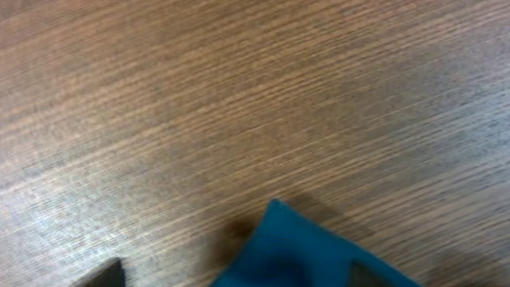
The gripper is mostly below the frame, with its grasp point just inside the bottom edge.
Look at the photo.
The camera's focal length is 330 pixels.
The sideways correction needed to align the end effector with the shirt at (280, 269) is 2 centimetres right.
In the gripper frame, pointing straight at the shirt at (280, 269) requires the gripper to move down.
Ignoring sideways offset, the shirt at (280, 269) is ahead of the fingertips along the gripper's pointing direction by 3 centimetres.
